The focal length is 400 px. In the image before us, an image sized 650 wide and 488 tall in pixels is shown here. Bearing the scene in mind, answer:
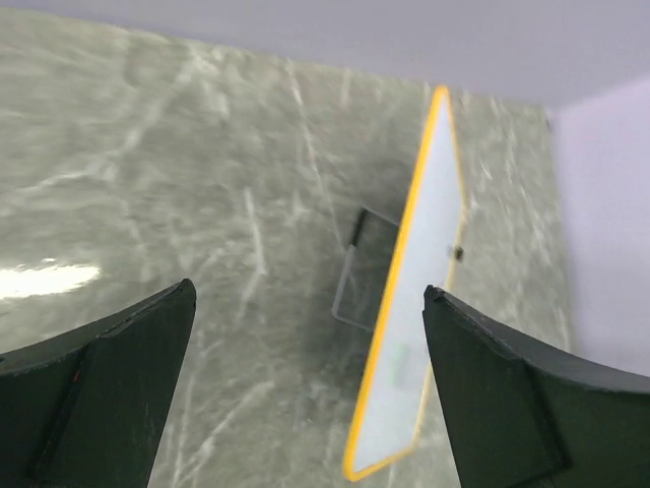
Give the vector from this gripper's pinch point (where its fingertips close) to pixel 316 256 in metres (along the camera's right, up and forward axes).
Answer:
(-0.003, 0.005, 0.347)

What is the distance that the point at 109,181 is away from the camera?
389 mm

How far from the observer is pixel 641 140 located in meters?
0.699

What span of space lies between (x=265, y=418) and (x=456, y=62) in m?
0.543

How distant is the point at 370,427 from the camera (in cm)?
30.5

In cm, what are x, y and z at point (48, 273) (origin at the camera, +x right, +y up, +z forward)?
(-25.0, -2.5, 35.7)

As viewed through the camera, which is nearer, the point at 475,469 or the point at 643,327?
the point at 475,469

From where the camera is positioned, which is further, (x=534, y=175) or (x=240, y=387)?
(x=534, y=175)

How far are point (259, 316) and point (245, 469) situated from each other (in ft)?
0.540

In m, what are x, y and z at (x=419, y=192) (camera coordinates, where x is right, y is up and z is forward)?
(0.083, 0.046, 0.340)

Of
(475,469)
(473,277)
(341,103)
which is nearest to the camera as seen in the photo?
(475,469)

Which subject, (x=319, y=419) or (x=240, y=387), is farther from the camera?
(x=319, y=419)

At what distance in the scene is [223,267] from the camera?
0.438 m

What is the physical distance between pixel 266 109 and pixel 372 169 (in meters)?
0.166

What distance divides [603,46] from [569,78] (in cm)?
9.9

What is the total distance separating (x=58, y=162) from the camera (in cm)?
36.9

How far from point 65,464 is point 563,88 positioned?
857 millimetres

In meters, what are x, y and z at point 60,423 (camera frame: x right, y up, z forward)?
(-0.050, -0.034, 0.075)

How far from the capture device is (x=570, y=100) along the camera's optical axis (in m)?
0.764

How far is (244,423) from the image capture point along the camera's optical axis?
0.433m

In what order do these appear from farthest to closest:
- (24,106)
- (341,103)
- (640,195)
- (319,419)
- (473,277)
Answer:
(640,195), (473,277), (341,103), (319,419), (24,106)

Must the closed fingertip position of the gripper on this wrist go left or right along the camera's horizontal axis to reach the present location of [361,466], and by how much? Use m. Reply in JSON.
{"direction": "right", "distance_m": 0.034}

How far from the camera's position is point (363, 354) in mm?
518

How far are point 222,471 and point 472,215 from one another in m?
0.511

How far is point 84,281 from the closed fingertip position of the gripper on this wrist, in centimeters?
31.2

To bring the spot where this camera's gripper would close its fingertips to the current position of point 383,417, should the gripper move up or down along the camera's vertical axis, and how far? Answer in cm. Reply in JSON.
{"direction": "down", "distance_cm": 12.9}

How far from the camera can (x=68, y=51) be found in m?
0.381
